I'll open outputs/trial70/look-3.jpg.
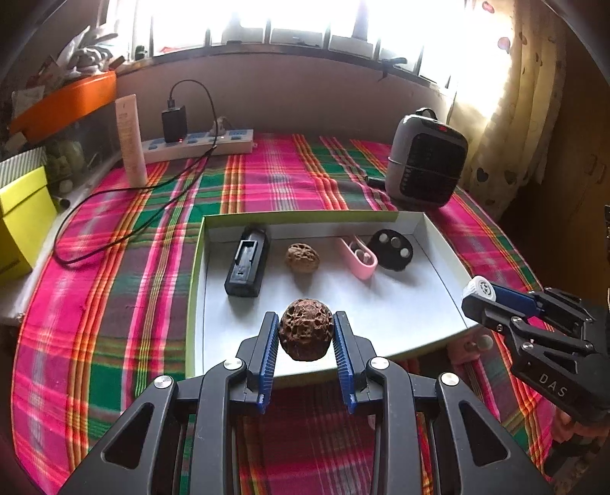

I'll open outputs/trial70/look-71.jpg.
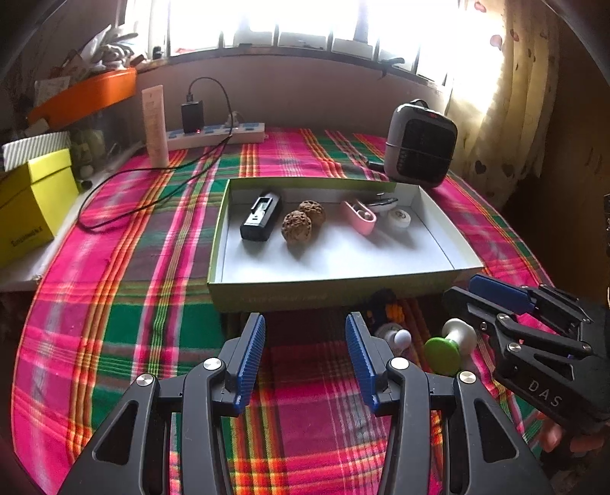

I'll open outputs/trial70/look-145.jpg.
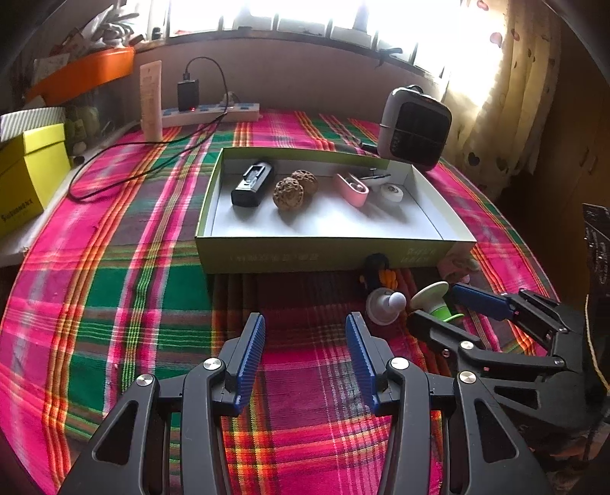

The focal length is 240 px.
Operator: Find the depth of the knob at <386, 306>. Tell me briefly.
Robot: Somewhere near 5.6 inches.
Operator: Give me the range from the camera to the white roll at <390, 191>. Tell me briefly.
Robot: About 9.5 inches.
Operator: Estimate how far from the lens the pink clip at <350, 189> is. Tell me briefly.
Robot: Around 9.2 inches.
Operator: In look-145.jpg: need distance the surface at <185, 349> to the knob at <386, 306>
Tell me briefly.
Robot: Around 5.0 inches, point to point.
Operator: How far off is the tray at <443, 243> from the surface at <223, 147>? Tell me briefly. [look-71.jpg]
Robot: About 15.2 inches, straight-line.
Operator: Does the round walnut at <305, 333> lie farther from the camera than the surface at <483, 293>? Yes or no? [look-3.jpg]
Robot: no
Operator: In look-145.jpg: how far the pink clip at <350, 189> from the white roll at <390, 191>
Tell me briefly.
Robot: Just about 1.9 inches.
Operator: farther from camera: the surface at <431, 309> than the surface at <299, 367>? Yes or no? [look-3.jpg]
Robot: yes
